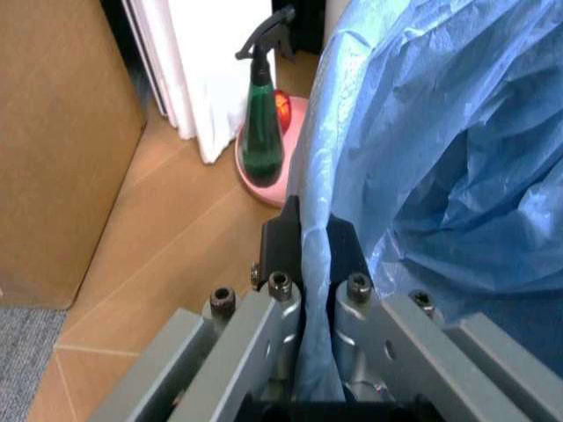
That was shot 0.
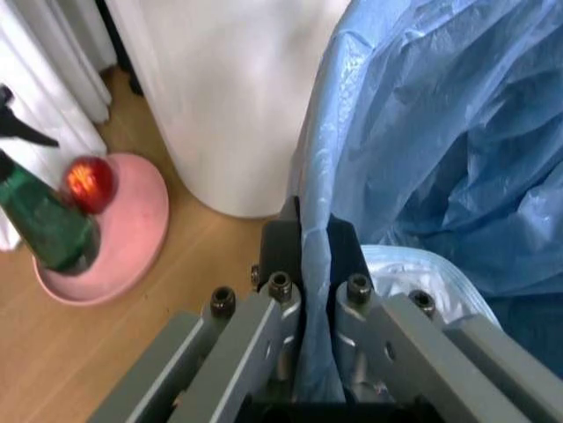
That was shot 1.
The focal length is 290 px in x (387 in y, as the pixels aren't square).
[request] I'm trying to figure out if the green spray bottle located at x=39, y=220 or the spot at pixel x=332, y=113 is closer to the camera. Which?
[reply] the spot at pixel x=332, y=113
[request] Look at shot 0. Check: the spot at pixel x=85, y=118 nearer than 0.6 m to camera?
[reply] yep
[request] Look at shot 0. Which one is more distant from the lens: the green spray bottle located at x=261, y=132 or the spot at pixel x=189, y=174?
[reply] the spot at pixel x=189, y=174
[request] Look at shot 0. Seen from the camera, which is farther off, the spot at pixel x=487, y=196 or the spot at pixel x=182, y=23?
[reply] the spot at pixel x=182, y=23
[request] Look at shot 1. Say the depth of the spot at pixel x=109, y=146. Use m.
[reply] 0.587 m
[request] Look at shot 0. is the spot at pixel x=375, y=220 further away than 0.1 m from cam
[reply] yep
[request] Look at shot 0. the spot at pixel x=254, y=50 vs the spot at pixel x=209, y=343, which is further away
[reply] the spot at pixel x=254, y=50
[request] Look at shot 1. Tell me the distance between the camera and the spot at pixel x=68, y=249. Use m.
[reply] 0.439 m
